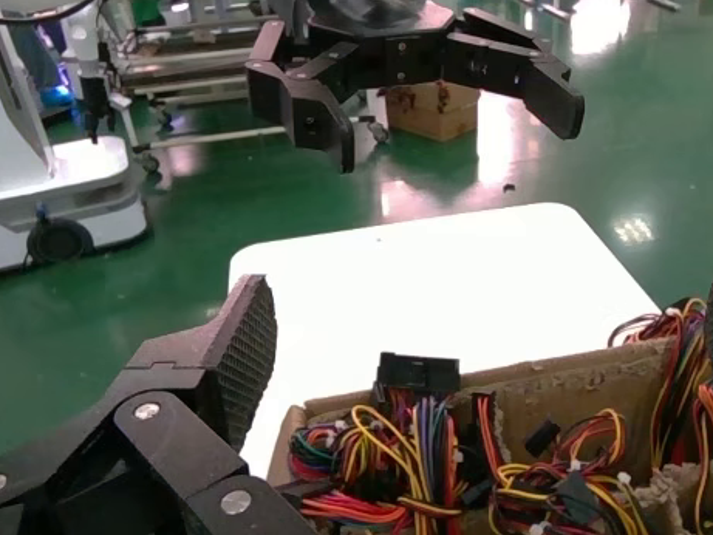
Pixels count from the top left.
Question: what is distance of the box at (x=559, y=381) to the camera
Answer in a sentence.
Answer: In camera coordinates, the box at (x=559, y=381) has a depth of 41.9 centimeters.

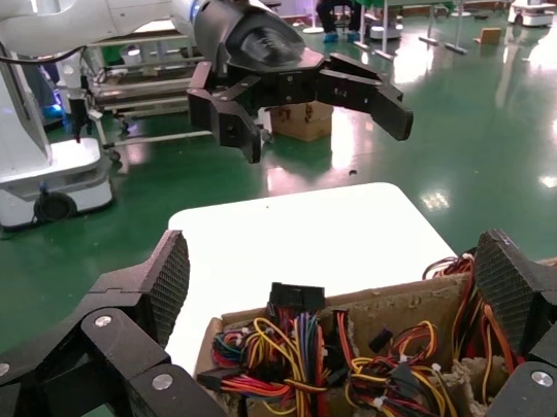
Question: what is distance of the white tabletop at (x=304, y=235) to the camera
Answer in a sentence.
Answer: In camera coordinates, the white tabletop at (x=304, y=235) has a depth of 97.1 centimeters.

